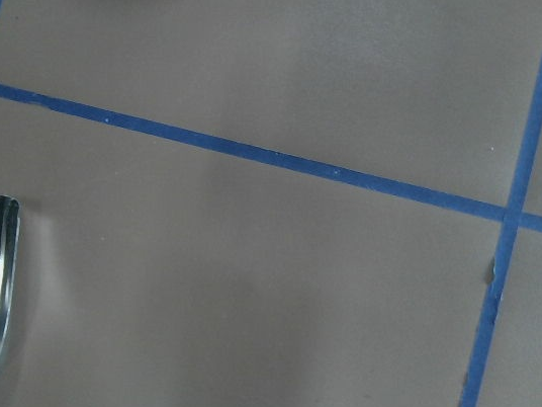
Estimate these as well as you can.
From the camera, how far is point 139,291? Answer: 13.0 in
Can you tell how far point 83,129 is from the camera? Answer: 13.4 in
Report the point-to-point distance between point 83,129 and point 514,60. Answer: 12.1 in
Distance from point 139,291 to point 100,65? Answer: 6.6 in
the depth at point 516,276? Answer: 12.3 in
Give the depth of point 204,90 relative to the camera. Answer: 13.2 in
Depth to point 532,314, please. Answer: 12.2 in
